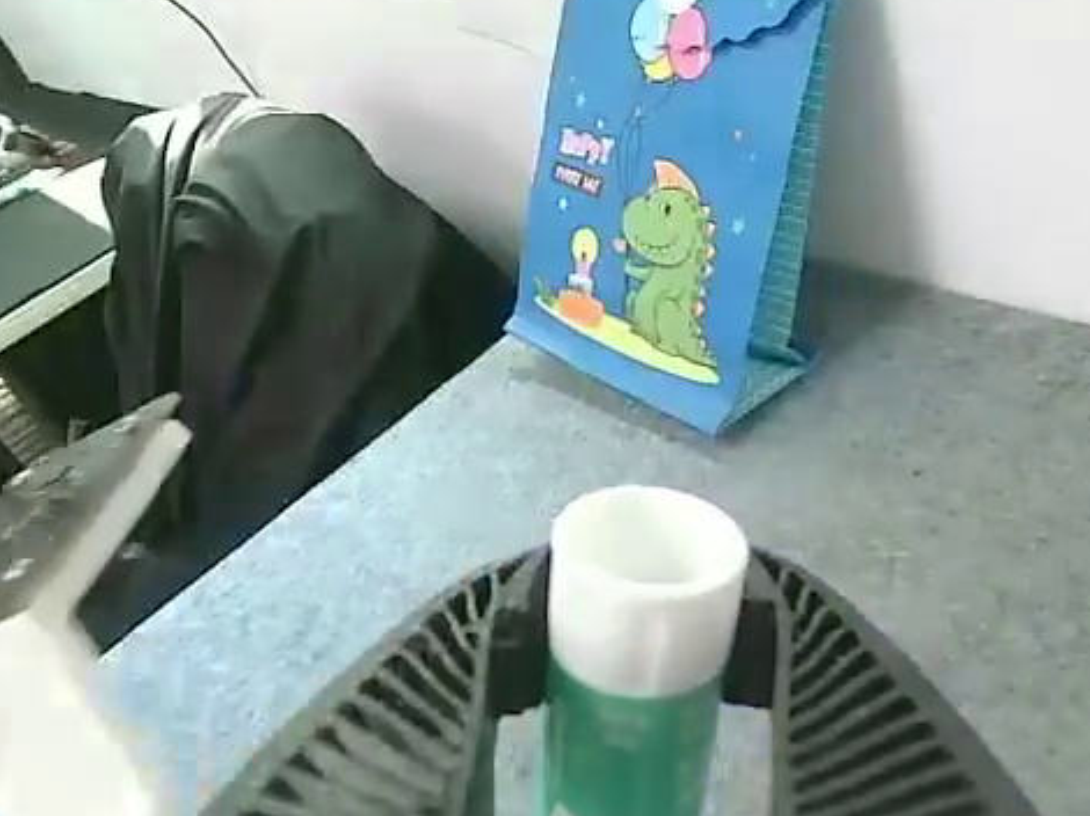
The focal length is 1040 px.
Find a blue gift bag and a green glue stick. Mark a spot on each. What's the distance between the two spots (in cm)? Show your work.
Blue gift bag: pixel (694, 142), depth ≈ 54.5 cm
Green glue stick: pixel (629, 722), depth ≈ 11.4 cm
Offset across the image ≈ 15.9 cm
Depth offset = 54.5 - 11.4 = 43.1 cm
Total distance = √(offset across the image² + depth offset²) = √(15.9² + 43.1²) = 45.9 cm
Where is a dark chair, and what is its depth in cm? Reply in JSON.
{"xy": [237, 279], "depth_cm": 75.9}
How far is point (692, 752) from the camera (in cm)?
11.9
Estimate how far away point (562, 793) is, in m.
0.122
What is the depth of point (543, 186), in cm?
63.1
